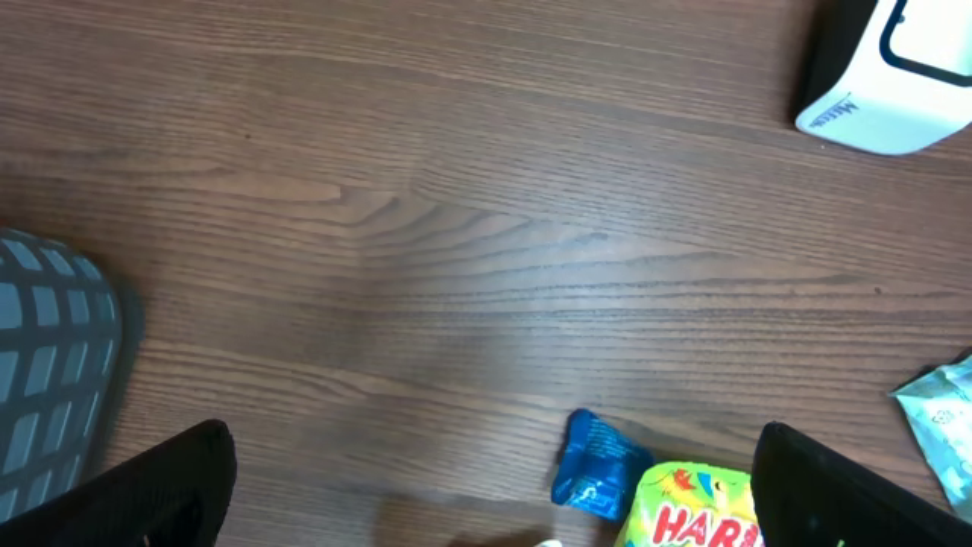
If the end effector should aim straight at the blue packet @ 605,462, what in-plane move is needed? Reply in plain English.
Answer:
The offset is 0.075 metres to the right and 0.171 metres down.
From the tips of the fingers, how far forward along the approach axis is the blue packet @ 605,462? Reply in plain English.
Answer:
Around 0.157 metres forward.
